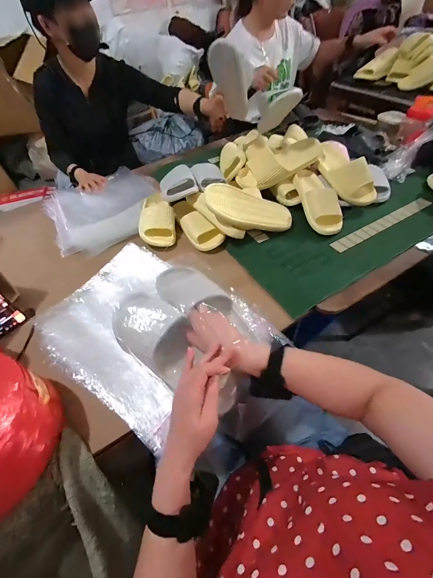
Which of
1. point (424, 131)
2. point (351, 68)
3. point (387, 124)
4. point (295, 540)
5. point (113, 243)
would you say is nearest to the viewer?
point (295, 540)

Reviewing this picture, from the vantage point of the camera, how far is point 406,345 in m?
1.253

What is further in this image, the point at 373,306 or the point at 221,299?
the point at 373,306

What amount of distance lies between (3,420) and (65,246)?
20.98 inches

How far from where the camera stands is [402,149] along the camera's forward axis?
102.9cm

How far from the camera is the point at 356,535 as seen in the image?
222 millimetres

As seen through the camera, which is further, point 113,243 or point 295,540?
point 113,243

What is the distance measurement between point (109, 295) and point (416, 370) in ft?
4.736

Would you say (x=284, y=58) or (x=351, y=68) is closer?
(x=284, y=58)

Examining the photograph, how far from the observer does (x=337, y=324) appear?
1361 mm

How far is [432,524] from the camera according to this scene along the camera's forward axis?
212 mm

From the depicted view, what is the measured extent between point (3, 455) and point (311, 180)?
98.7 cm

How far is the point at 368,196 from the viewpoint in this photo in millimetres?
793

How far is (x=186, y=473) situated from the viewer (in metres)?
0.316

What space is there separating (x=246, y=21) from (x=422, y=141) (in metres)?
1.049

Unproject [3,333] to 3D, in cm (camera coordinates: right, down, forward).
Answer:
(-50.7, 10.5, 60.6)

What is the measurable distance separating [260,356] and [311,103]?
2648mm

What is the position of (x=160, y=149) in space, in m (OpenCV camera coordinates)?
(-0.568, -1.402, 2.559)

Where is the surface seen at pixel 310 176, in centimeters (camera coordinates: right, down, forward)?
(31.5, -37.8, 85.4)

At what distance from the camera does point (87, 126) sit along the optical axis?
1.092 m

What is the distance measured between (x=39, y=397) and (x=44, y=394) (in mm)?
11

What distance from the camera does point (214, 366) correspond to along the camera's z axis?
0.358 meters

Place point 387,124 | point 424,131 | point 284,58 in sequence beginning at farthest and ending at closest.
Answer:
point 284,58
point 387,124
point 424,131
